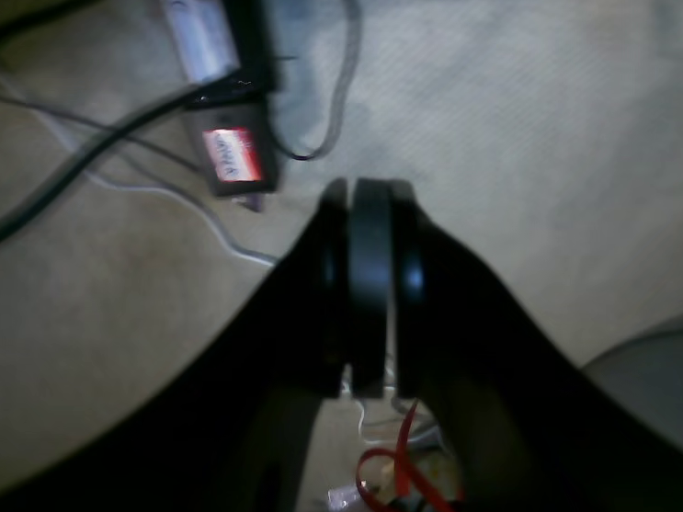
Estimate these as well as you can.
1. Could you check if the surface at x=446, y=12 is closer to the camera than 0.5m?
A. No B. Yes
A. No
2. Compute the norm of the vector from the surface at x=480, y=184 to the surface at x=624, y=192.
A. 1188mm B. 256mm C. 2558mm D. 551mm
B. 256mm
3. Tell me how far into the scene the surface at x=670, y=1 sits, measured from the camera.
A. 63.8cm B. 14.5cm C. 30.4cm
A. 63.8cm
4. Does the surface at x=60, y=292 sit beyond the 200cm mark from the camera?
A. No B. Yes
A. No
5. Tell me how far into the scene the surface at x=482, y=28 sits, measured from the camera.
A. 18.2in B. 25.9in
B. 25.9in
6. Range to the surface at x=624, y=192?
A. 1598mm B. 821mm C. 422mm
B. 821mm
